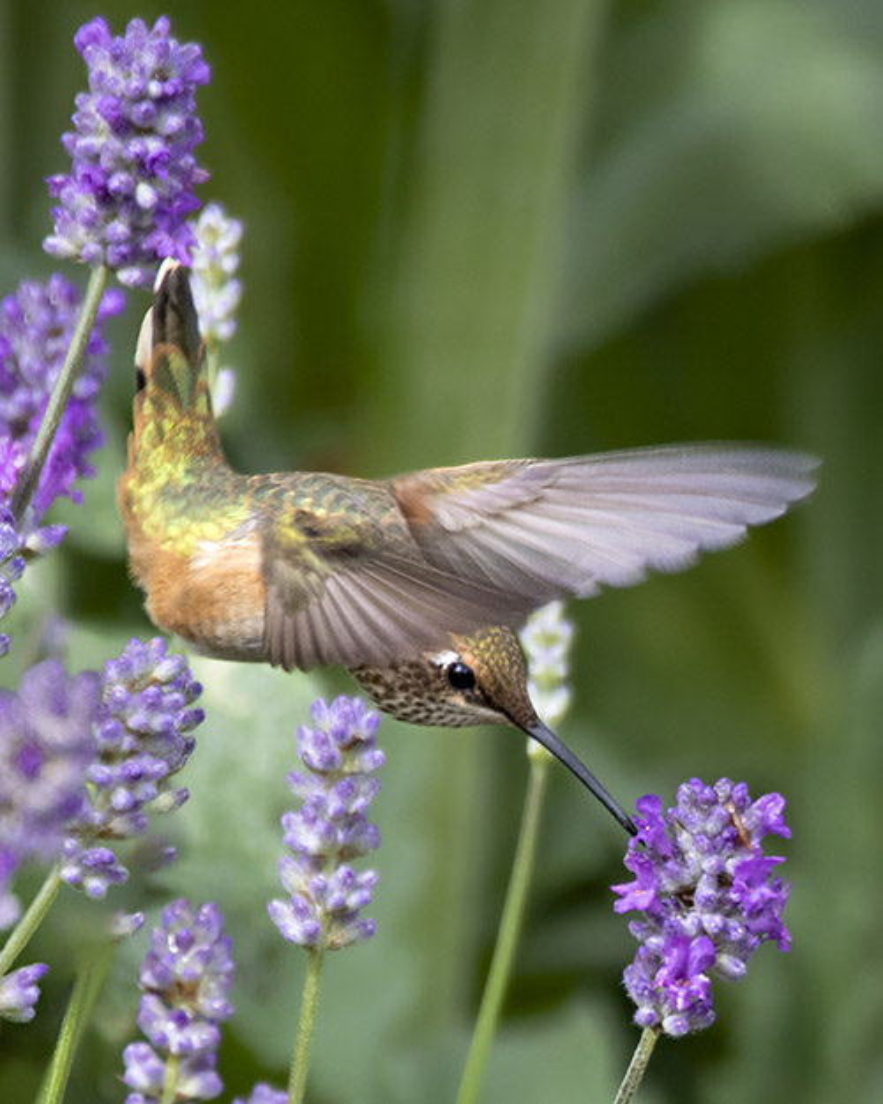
What would you say the width of the lavender flower near (129, 151) is in centimetres?
Answer:
1.4 cm.
What is the maximum extent of the lavender flower near (129, 151) in centimetres?
Answer:
2.4 cm.
